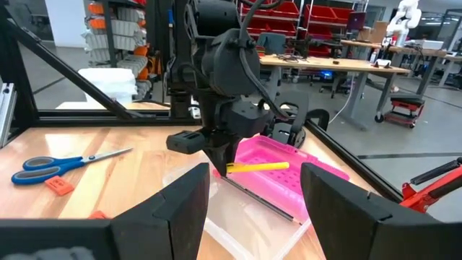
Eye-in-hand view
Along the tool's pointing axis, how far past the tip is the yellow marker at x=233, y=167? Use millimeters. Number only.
253
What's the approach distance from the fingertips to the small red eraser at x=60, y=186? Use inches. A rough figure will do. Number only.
9
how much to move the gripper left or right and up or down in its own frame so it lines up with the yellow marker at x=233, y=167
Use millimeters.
left: 9; down: 141
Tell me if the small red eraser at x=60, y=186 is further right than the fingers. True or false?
false
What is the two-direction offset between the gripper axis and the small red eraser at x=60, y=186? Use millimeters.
left: 289; down: 160
